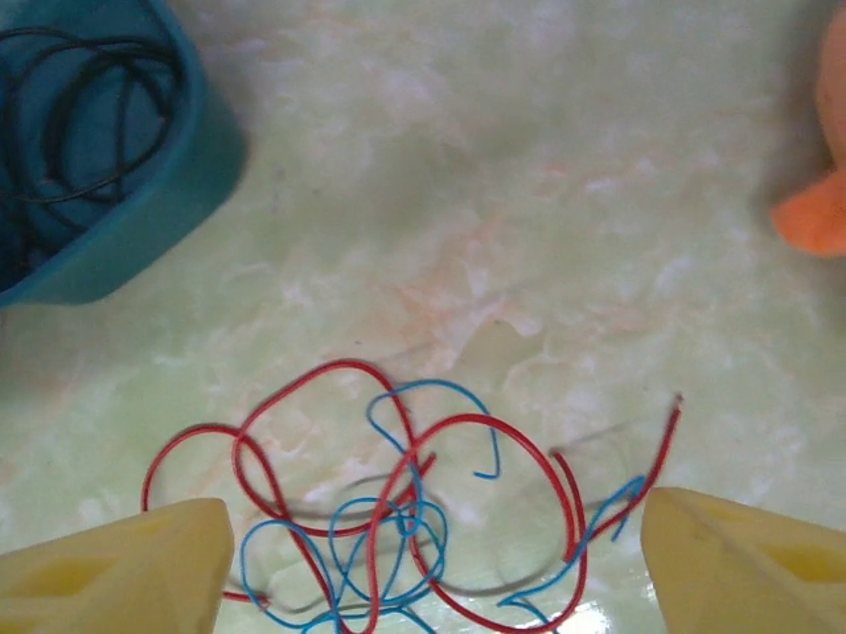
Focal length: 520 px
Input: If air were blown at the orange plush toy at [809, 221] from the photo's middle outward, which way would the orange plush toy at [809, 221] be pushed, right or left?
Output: right
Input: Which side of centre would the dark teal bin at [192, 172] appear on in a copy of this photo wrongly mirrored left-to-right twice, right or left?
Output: left
